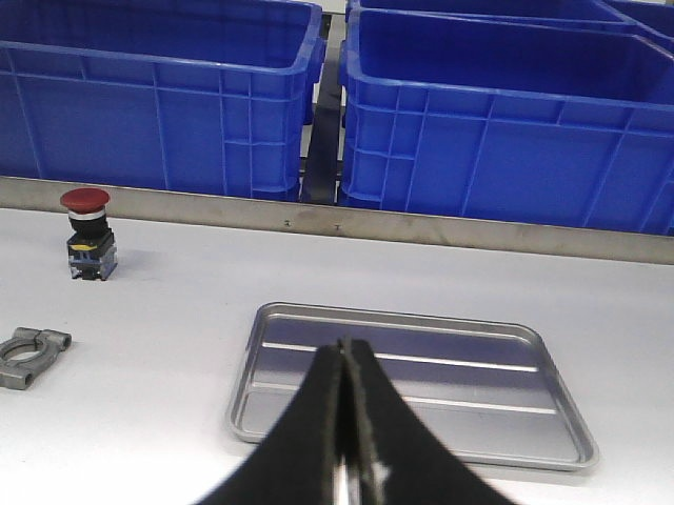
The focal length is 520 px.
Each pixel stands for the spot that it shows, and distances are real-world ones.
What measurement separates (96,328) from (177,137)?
8.82 inches

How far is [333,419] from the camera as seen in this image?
0.08 metres

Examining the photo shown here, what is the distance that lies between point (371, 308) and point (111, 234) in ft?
0.80

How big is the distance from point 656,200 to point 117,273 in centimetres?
55.6

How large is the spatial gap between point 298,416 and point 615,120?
1.737 ft

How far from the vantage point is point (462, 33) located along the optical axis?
0.77m

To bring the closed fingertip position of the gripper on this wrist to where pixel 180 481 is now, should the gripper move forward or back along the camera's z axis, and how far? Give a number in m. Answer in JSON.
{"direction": "forward", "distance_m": 0.180}

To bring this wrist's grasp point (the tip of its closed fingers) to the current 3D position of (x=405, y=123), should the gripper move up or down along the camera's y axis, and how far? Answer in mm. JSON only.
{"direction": "up", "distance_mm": 150}

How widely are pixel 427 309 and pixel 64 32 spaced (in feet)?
2.25

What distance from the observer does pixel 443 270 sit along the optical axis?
0.54 metres

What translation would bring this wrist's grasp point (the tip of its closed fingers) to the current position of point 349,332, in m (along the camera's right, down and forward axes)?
(0.010, 0.045, 0.312)

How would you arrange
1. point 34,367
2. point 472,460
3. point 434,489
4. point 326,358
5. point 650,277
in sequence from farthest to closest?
point 650,277, point 34,367, point 472,460, point 326,358, point 434,489

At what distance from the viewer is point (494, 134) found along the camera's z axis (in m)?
0.53

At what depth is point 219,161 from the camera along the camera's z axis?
56.1 centimetres

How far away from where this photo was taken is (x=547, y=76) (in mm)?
797

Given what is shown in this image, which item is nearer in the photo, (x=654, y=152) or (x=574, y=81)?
(x=654, y=152)

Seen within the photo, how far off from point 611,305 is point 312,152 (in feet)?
1.31

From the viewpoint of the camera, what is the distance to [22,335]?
37.8cm

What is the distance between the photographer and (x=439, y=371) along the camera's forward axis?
396 mm

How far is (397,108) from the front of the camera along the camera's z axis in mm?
515

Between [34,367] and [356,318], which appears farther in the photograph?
[356,318]

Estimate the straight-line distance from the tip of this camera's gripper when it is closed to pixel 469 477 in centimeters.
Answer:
5.2

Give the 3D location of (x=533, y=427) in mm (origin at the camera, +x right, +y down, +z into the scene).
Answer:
(135, 127, 355)

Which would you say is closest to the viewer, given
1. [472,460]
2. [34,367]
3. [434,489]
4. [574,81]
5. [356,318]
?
[434,489]

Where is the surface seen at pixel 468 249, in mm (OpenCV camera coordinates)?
(153, 11, 591)

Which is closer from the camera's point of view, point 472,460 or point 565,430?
point 472,460

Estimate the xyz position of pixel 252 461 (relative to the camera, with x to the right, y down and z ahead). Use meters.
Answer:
(-0.011, 0.030, 0.072)
